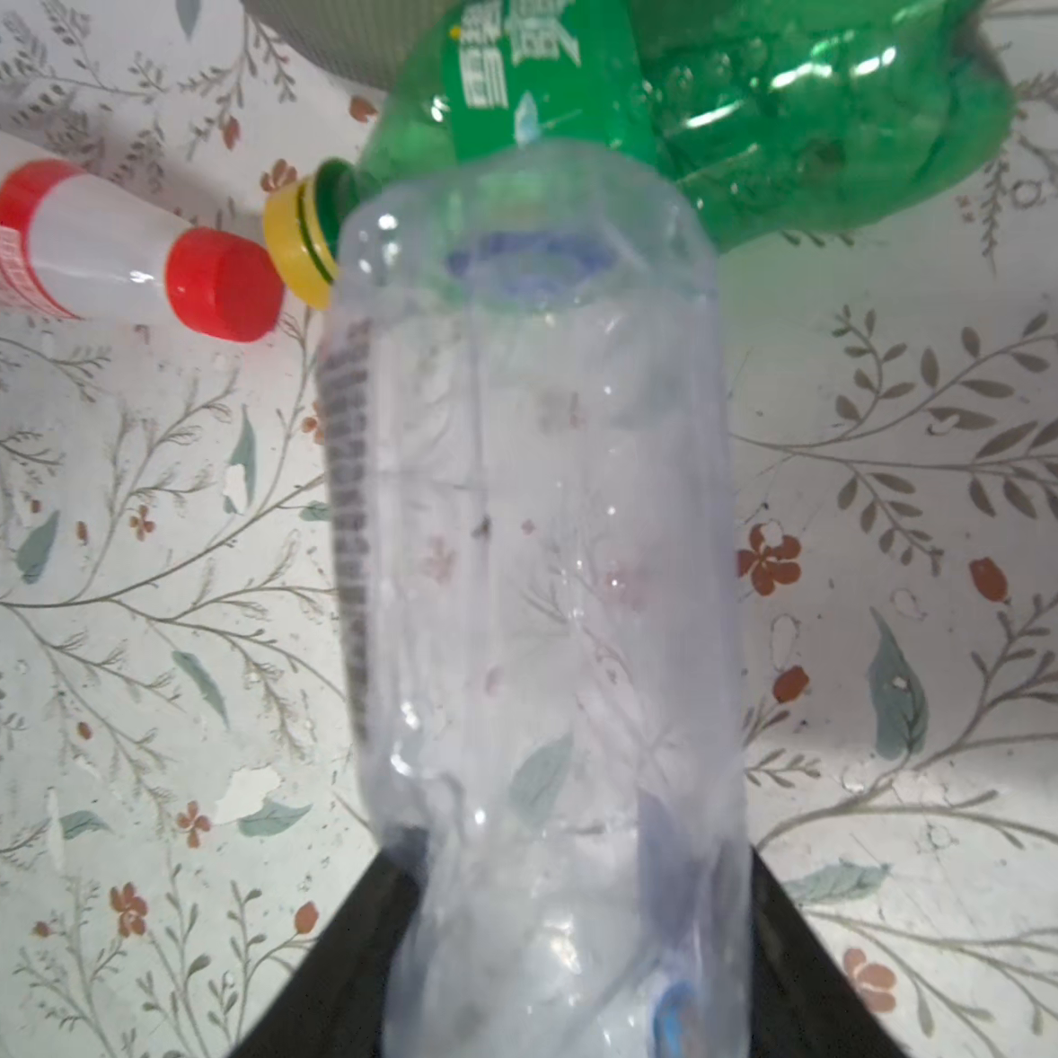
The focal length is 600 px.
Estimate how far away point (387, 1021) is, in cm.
7.1
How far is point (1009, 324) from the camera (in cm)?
13.8
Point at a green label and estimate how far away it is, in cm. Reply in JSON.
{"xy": [542, 69], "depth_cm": 11.2}
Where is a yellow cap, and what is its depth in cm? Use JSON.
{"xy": [297, 244], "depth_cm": 15.3}
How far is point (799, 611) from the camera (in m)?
0.15
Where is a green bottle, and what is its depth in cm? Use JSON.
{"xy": [806, 114], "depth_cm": 11.6}
